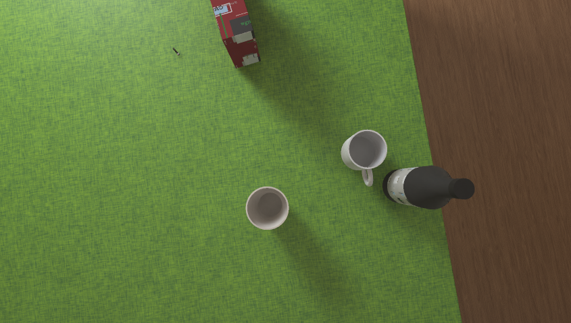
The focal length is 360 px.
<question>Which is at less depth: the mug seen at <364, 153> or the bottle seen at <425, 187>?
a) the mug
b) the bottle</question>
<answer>b)</answer>
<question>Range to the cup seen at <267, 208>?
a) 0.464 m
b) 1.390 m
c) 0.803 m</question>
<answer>c)</answer>
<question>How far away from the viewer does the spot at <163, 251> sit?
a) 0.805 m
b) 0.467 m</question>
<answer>a)</answer>
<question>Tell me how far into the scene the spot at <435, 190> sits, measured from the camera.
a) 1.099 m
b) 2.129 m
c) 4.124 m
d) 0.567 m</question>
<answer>d)</answer>
